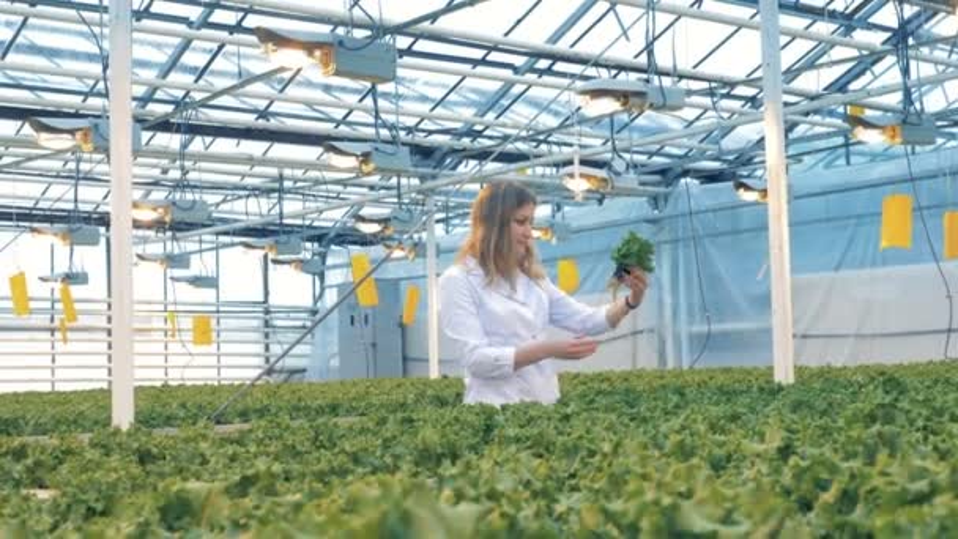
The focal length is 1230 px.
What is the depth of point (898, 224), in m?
8.305
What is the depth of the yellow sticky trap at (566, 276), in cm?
1303.1
